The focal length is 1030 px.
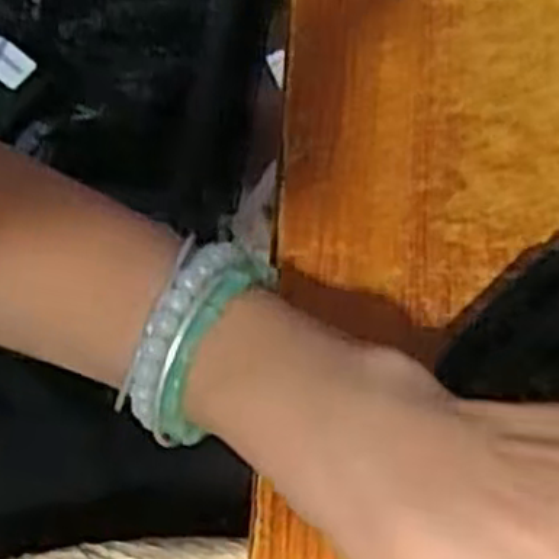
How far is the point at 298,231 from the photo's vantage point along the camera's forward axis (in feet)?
1.282

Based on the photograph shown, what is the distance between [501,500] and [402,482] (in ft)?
0.082

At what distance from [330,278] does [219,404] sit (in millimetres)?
101

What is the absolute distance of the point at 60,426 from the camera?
46.8cm

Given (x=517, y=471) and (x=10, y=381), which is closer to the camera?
(x=517, y=471)

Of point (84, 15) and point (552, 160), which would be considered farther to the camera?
point (84, 15)

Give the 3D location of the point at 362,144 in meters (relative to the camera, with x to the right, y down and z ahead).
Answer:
(0.033, -0.053, 0.406)

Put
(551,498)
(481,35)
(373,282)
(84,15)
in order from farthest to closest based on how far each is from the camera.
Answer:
(84,15)
(481,35)
(373,282)
(551,498)

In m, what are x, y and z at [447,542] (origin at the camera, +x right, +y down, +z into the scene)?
(0.042, 0.065, 0.263)

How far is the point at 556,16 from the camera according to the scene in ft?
1.398

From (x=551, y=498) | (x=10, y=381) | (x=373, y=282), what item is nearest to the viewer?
(x=551, y=498)

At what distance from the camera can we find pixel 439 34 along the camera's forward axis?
427mm

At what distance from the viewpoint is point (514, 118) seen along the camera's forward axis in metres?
0.407

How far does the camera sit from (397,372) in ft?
0.953

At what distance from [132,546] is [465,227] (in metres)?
0.177

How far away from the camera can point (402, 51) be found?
1.384 feet

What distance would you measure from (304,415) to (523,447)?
58 mm

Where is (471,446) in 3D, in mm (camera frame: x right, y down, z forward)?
(50, 43, 273)

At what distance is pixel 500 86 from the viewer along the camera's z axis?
41.4 centimetres

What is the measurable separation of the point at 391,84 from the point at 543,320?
0.119 metres

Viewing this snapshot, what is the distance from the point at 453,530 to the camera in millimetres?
263

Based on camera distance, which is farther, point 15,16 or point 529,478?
point 15,16

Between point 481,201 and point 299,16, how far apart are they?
115 millimetres
